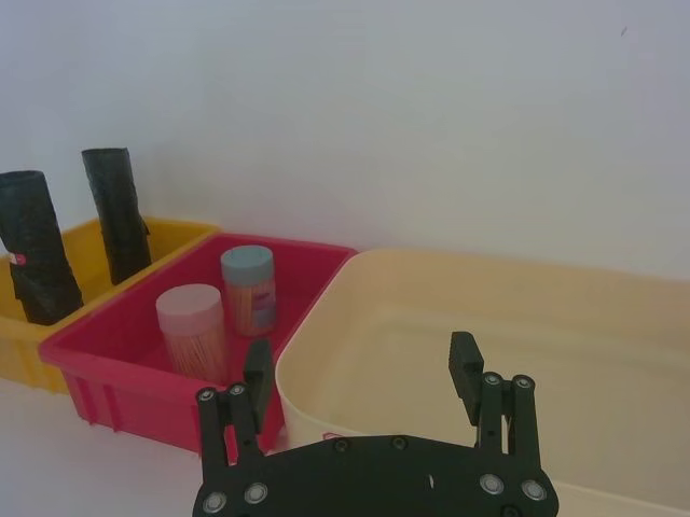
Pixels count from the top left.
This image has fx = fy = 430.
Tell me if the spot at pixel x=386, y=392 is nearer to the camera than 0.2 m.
Nope.
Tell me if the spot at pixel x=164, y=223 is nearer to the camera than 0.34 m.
Nope.
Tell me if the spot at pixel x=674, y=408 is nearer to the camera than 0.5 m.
Yep.
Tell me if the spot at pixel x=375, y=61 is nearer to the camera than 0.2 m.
Nope.
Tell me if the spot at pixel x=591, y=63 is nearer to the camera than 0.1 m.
Nope.
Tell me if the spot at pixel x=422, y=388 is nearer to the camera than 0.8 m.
Yep.
